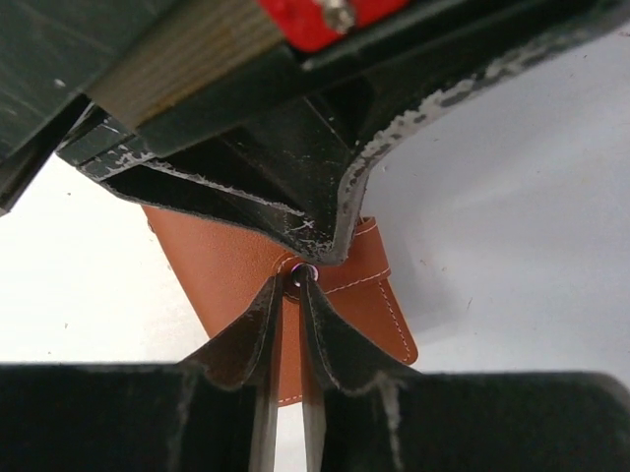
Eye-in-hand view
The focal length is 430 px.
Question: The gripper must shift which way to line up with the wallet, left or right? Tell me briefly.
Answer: The wallet? left.

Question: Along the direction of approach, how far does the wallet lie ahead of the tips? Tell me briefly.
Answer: About 1.2 cm along the axis.

